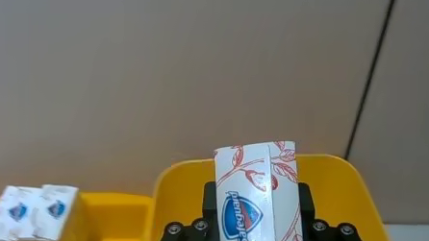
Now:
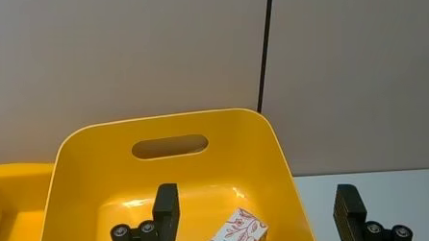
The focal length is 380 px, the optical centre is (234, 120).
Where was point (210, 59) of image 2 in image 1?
[308, 108]
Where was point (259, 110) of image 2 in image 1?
[345, 158]
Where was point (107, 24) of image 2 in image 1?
[218, 72]
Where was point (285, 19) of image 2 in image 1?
[387, 76]
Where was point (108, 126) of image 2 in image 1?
[201, 164]
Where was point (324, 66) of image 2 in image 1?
[418, 121]
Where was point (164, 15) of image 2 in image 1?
[272, 67]
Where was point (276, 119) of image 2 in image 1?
[361, 167]
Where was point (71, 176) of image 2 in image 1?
[164, 210]
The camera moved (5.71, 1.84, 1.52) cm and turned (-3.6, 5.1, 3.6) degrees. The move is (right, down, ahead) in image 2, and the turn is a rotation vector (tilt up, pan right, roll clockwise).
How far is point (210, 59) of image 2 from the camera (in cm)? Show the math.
In image 1: (308, 108)
Lens distortion: small
Corrected for the turn = (308, 108) rotated by (3.6, -5.1, -3.6) degrees = (272, 81)
Parallax in x = 272 - 210 = 62 px
Pixels from centre = 272 - 234 = 38 px
Depth = (focal length * move right - pixels from centre * move ahead) / parallax = (380 * 5.71 - 38 * 1.52) / 62 = (2169.8 - 57.76) / 62 = 2112.04 / 62 = 34.1 cm
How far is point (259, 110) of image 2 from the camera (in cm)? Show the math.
In image 1: (345, 158)
Lens distortion: small
Corrected for the turn = (345, 158) rotated by (3.6, -5.1, -3.6) degrees = (310, 128)
Parallax in x = 310 - 259 = 51 px
Pixels from centre = 310 - 234 = 76 px
Depth = (focal length * move right - pixels from centre * move ahead) / parallax = (380 * 5.71 - 76 * 1.52) / 51 = (2169.8 - 115.52) / 51 = 2054.28 / 51 = 40.3 cm
